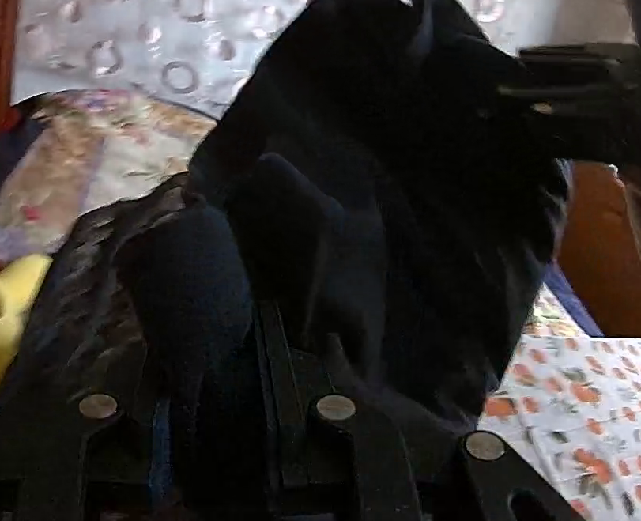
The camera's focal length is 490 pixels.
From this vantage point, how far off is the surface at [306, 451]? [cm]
7.7 centimeters or so.
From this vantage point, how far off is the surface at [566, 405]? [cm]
36.6 centimeters or so.
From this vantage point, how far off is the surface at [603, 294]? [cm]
155.8 centimeters or so.
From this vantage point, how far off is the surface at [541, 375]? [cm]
38.9 centimeters or so.
